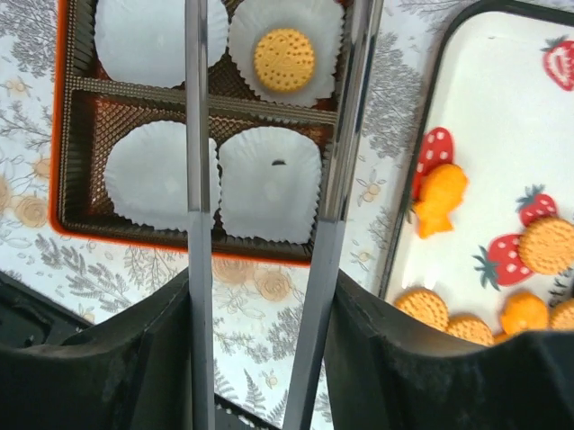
In standard image coordinates, is the x value of the round cookie at pixel [551, 240] less than half the image width? Answer: no
To put the round cookie at pixel [551, 240] at the image centre by turning the camera, should the camera turn left or right? Answer: right
